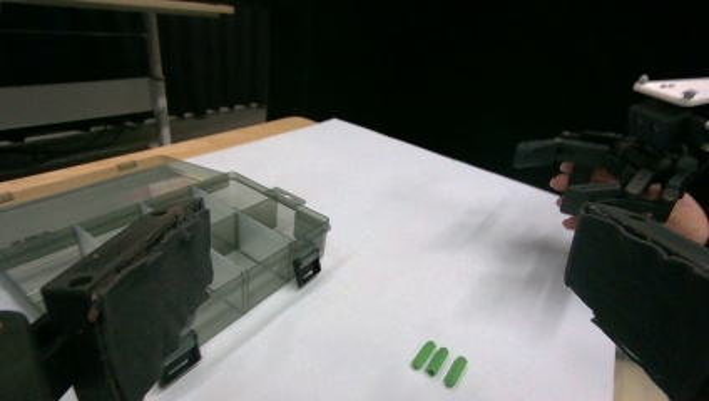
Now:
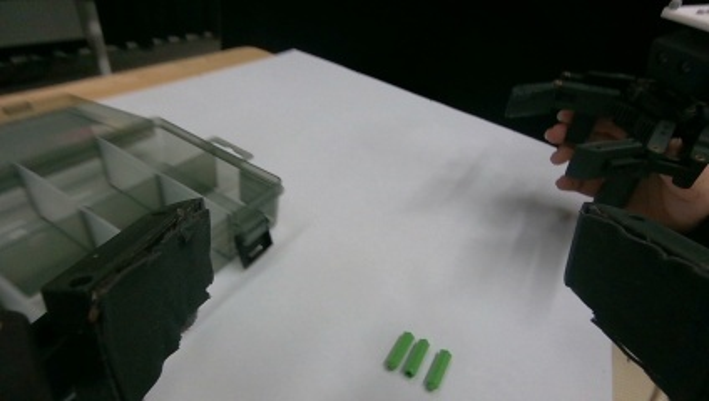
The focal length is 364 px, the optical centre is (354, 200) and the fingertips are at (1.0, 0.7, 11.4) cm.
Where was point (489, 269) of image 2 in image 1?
[503, 297]
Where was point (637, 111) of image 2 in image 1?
[623, 162]
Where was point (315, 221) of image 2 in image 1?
[354, 255]
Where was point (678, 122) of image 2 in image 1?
[655, 171]
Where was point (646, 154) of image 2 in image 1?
[625, 195]
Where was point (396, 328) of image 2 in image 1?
[421, 338]
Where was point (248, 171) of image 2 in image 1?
[302, 213]
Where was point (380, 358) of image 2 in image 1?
[407, 360]
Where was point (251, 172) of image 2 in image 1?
[305, 214]
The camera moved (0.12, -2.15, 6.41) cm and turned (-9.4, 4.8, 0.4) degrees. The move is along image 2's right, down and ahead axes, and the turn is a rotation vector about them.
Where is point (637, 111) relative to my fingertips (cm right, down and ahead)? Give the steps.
Same point in image 1: (623, 162)
Lens distortion: small
Without the rotation = (623, 162) rotated by (9.4, -4.8, -0.4) degrees = (585, 102)
Disparity in x = 585 − 637 = -52 px
Pixels from centre = 585 − 354 = 231 px
Depth = (focal length × move right − pixels from centre × move ahead) / disparity = (364 × 0.12 − 231 × 6.41) / (-52) = (43.68 − 1480.71) / (-52) = -1437.03 / (-52) = 27.6 cm
Right of the camera ≈ 21.7 cm
Down from the camera ≈ -6.9 cm
From the fingertips = (right, down, depth) − fingertips = (21.7, -6.9, 27.6) − (1.0, 0.7, 11.4) = (20.7, -7.6, 16.2) cm
Would the fingertips close on that exact spot? no
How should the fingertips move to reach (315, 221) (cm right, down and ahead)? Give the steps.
Same point in image 1: (354, 255)
Lens distortion: small
Without the rotation = (354, 255) rotated by (9.4, -4.8, -0.4) degrees = (324, 195)
Disparity in y = 195 − 221 = -26 px
Pixels from centre = 195 − 200 = -5 px
Depth = (focal length × move down − pixels from centre × move ahead) / disparity = (364 × (-2.15) − (-5) × 6.41) / (-26) = (-782.6 − (-32.05)) / (-26) = -750.55 / (-26) = 28.9 cm
Right of the camera = (x − centre x) × depth / focal length = (315 − 354) × 28.9 / 364 = -3.1 cm
Down from the camera = (y − centre y) × depth / focal length = (221 − 200) × 28.9 / 364 = 1.7 cm
From the fingertips = (right, down, depth) − fingertips = (-3.1, 1.7, 28.9) − (1.0, 0.7, 11.4) = (-4.1, 1.0, 17.5) cm
Would the fingertips close on that exact spot? no
